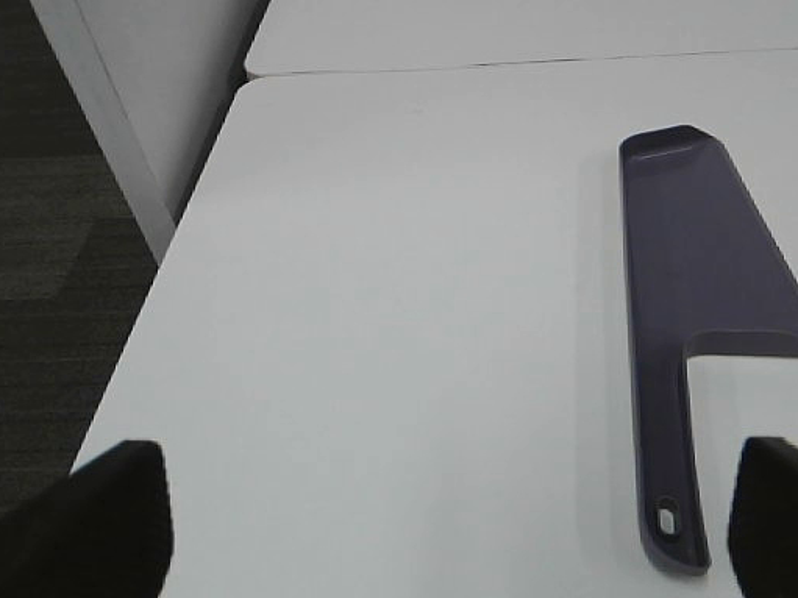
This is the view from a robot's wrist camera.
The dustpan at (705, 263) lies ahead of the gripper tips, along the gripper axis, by 0.381 m.
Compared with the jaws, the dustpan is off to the right.
